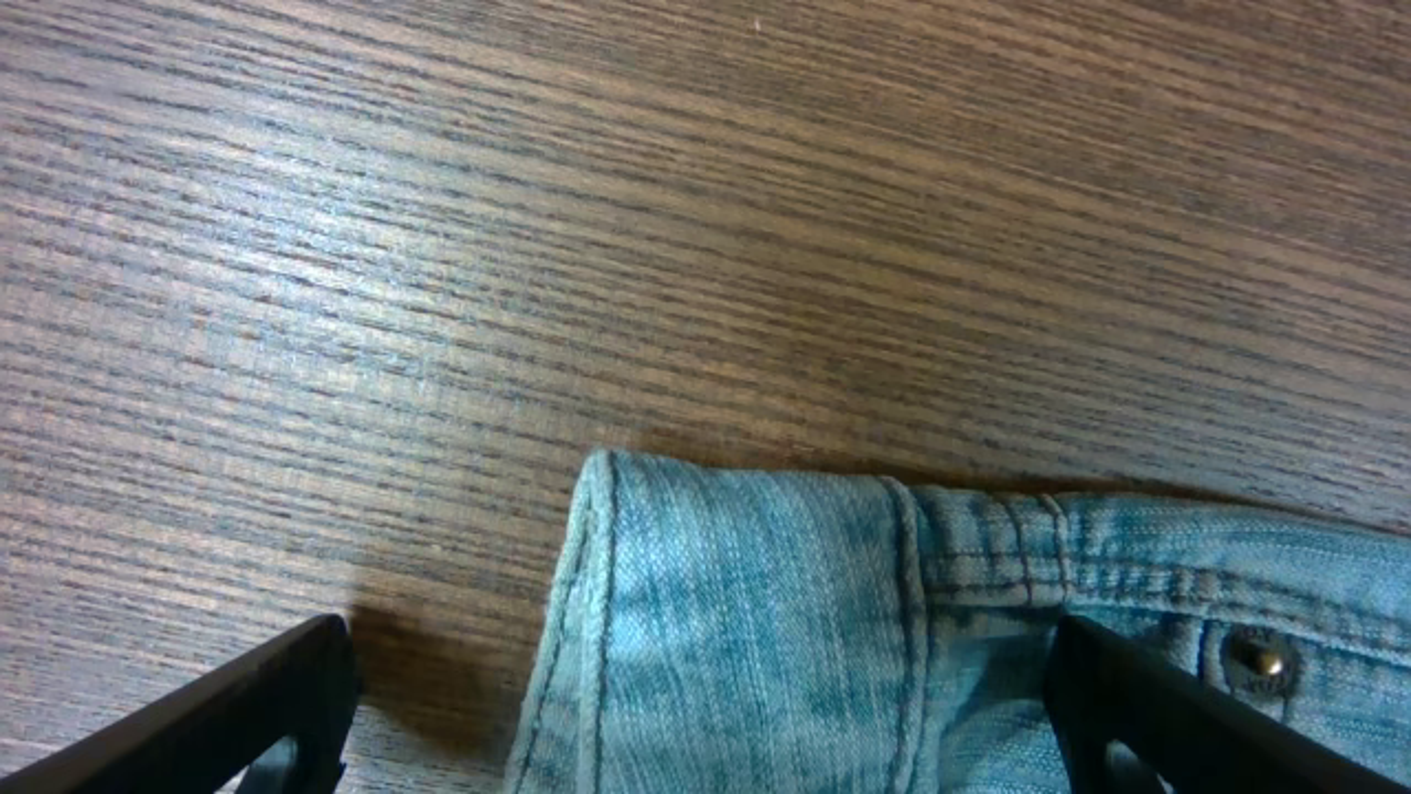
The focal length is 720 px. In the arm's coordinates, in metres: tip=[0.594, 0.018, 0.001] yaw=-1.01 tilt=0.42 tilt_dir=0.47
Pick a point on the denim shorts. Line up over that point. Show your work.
Denim shorts: at (801, 625)
Going straight down, the gripper lands at: (699, 651)
Error right in the image ≈ 0.014 m
Error up in the image ≈ 0.004 m
Image right, in the arm's axes = (cos(yaw), sin(yaw)) = (cos(-1.01), sin(-1.01)) = (0.532, -0.847)
Image up, in the arm's axes = (-sin(yaw), cos(yaw)) = (0.847, 0.532)
Move = error right × image right + error up × image up = 0.014 × (0.532, -0.847) + 0.004 × (0.847, 0.532) = (0.011, -0.010) m
New position = tip + move = (0.594, 0.018) + (0.011, -0.010) = (0.605, 0.008) m
Length of the move = √(0.011² + (-0.010)²) = 0.015 m
Lined up already (within 0.02 m)? 0.015 < 0.02, so yes
